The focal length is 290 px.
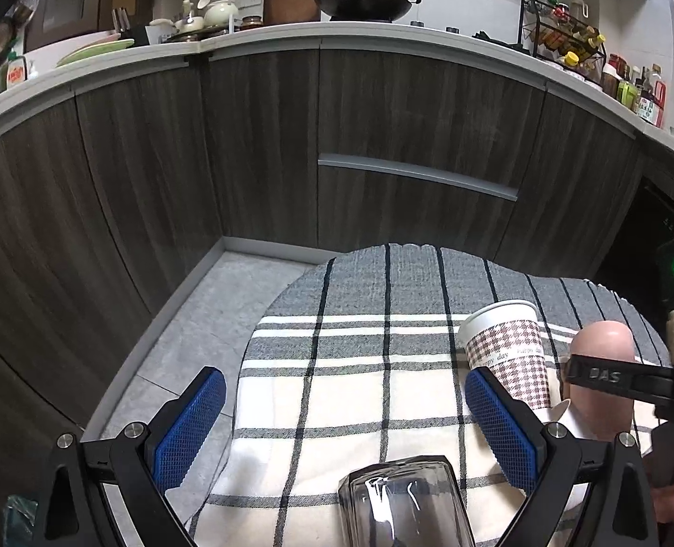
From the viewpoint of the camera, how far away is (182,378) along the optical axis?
0.711 meters

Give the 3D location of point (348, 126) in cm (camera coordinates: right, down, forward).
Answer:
(3.0, -40.2, 72.1)

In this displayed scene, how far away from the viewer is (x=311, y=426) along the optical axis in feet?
0.613

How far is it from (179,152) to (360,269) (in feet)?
2.384

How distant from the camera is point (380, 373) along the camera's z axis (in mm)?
224

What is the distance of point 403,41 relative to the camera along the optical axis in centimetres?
52.9

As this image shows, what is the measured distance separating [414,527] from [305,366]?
15.2 centimetres

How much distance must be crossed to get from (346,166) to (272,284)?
19.05 inches

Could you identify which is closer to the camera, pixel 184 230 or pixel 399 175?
pixel 399 175

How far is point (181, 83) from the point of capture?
24.14 inches

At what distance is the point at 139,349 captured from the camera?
2.260 feet

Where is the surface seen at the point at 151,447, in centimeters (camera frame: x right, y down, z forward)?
(-5.1, 4.6, 5.6)

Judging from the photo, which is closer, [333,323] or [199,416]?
[199,416]

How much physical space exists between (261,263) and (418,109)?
779mm

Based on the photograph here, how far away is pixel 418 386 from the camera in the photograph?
0.214m

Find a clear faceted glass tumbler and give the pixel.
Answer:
[405,519]

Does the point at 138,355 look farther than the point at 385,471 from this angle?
Yes

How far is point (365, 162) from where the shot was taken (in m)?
0.778
